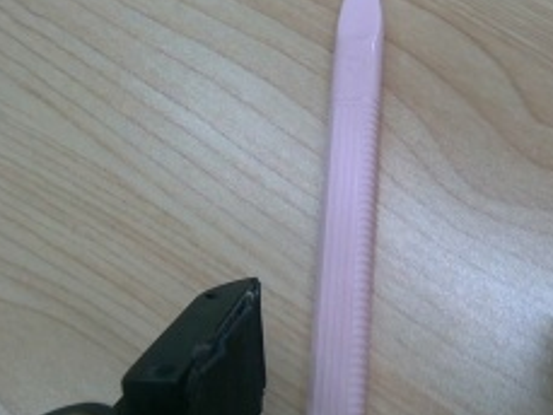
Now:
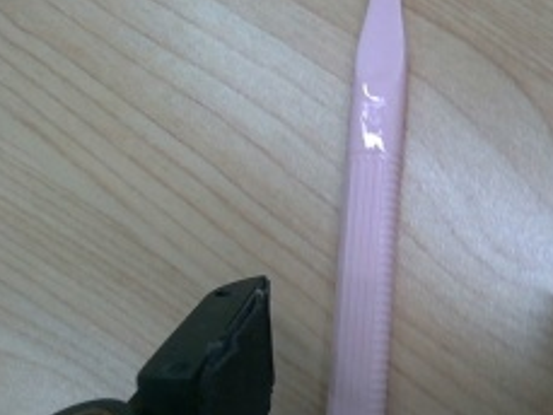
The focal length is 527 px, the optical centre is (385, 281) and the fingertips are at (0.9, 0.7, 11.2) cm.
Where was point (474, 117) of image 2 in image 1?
[444, 74]
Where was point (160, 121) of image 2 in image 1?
[156, 85]
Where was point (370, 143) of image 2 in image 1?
[351, 90]
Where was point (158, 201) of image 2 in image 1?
[152, 154]
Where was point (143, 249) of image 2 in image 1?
[136, 197]
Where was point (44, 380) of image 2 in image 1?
[34, 323]
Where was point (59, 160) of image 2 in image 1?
[61, 121]
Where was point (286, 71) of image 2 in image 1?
[274, 41]
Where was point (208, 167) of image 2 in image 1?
[201, 122]
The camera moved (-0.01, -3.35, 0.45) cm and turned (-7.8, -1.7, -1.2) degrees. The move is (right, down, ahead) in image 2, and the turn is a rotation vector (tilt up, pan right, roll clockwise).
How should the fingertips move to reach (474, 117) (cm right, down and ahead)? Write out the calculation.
Same point in image 1: (444, 74)
Lens distortion: small
Corrected for the turn = (444, 74) rotated by (7.8, 1.7, 1.2) degrees = (470, -14)
Disparity in y = -14 − 117 = -131 px
Pixels from centre = -14 − 281 = -295 px
Depth = (focal length × move down − pixels from centre × move ahead) ÷ disparity = (527 × (-3.35) − (-295) × 0.45) ÷ (-131) = (-1765.45 − (-132.75)) ÷ (-131) = -1632.7 ÷ (-131) = 12.5 cm
Right of the camera = (x − centre x) × depth ÷ focal length = (474 − 385) × 12.5 ÷ 527 = 2.1 cm
Down from the camera = (y − centre y) × depth ÷ focal length = (117 − 281) × 12.5 ÷ 527 = -3.9 cm
From the fingertips = (right, down, depth) − fingertips = (2.1, -3.9, 12.5) − (0.9, 0.7, 11.2) = (1.2, -4.6, 1.3) cm
Would closing now pinch that exact spot? no
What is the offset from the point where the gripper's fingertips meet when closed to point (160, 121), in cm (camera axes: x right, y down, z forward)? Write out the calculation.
Same point in image 1: (156, 85)
Lens distortion: small
Corrected for the turn = (156, 85) rotated by (7.8, 1.7, 1.2) degrees = (166, -3)
Disparity in y = -3 − 121 = -124 px
Pixels from centre = -3 − 281 = -284 px
Depth = (focal length × move down − pixels from centre × move ahead) ÷ disparity = (527 × (-3.35) − (-284) × 0.45) ÷ (-124) = (-1765.45 − (-127.8)) ÷ (-124) = -1637.65 ÷ (-124) = 13.2 cm
Right of the camera = (x − centre x) × depth ÷ focal length = (160 − 385) × 13.2 ÷ 527 = -5.6 cm
Down from the camera = (y − centre y) × depth ÷ focal length = (121 − 281) × 13.2 ÷ 527 = -4.0 cm
From the fingertips = (right, down, depth) − fingertips = (-5.6, -4.0, 13.2) − (0.9, 0.7, 11.2) = (-6.5, -4.7, 2.0) cm
Would closing now pinch that exact spot? no
